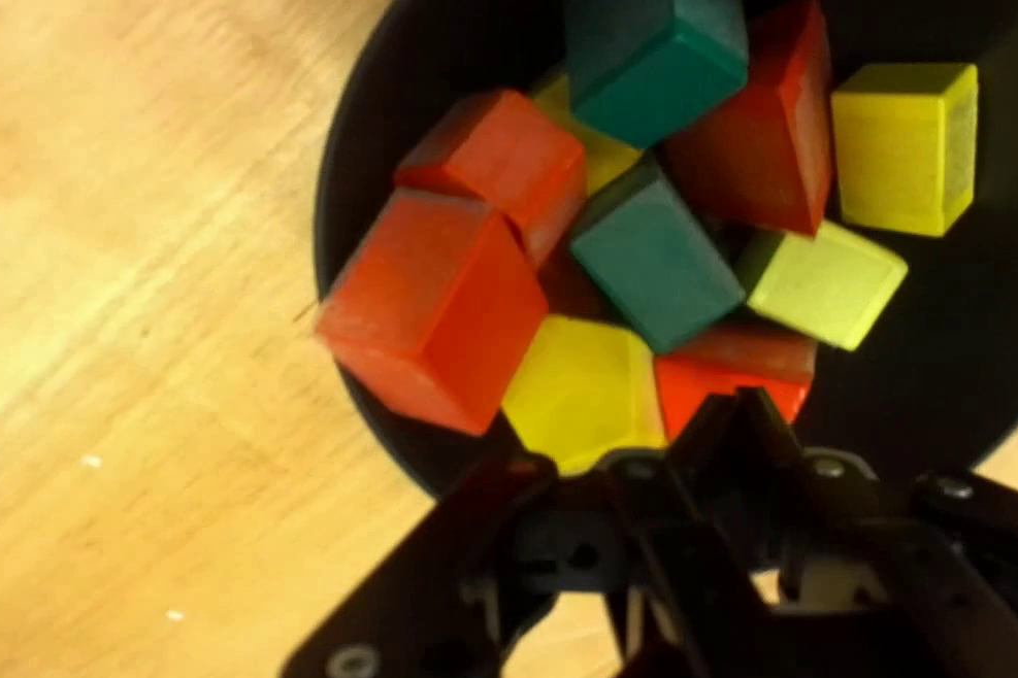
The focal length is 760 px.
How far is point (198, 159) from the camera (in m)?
0.201
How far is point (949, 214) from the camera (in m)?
0.184
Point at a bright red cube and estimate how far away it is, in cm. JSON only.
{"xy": [728, 372], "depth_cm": 19.5}
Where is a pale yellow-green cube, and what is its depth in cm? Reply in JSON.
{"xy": [829, 283], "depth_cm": 19.6}
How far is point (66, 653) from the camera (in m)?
0.290
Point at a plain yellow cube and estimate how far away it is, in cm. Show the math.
Pixel: (902, 148)
Endpoints: (905, 64), (905, 233)
Size in pixels = 233 − 64 = 169 px
Real size ≈ 4.0 cm
Distance from the camera = focal length × real size / size in pixels = 760 × 4.0 / 169 = 18.0 cm
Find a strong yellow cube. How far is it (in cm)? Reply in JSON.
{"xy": [584, 397], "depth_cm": 19.5}
